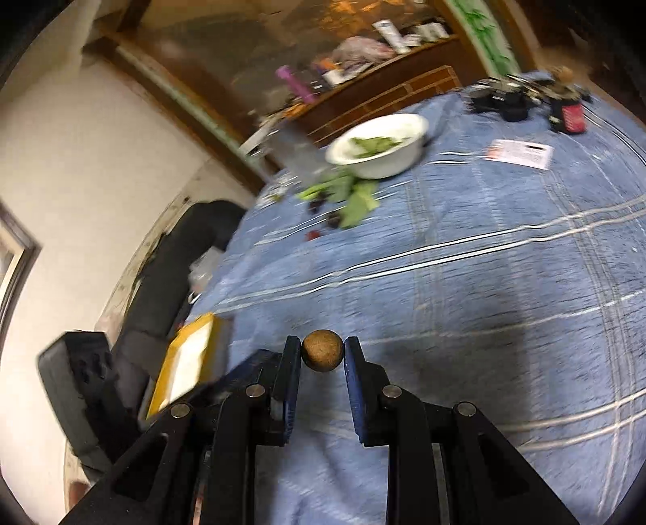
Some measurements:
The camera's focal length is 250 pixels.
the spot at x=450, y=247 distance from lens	201 mm
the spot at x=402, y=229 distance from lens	251 mm
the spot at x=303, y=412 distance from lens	204 mm
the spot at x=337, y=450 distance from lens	161 mm
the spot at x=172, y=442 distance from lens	49 mm
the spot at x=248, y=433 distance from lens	59 mm
